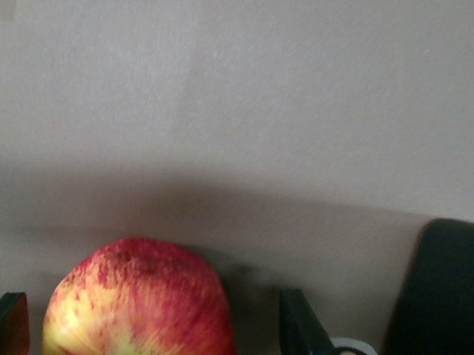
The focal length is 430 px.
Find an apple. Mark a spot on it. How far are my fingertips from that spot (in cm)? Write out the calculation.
Where the fingertips would meet: at (156, 300), depth: about 16.4 cm
Apple: at (137, 326), depth: about 13.1 cm
Ahead = object depth - fingertip depth = 13.1 - 16.4 = -3.3 cm
Right of the fingertips: about -0.4 cm
Down from the fingertips: about -0.5 cm
Straight-line distance = sqrt(ahead^2 + right^2 + down^2) = sqrt((-3.3)^2 + (-0.4)^2 + (-0.5)^2) = 3.4 cm
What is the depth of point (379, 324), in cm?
19.1
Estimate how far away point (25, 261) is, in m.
0.19
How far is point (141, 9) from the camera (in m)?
0.19
